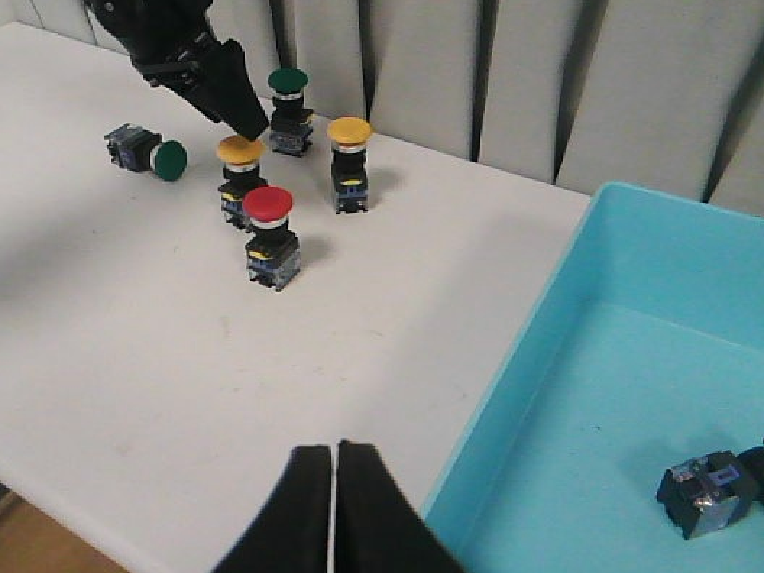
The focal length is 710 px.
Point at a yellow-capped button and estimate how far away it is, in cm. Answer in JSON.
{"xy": [238, 152], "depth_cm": 58.7}
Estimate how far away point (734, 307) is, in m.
0.51
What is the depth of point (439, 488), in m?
0.32
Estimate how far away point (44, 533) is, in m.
1.20
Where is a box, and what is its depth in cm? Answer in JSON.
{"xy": [651, 359], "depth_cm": 51.3}
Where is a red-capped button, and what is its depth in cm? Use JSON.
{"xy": [269, 203], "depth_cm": 53.8}
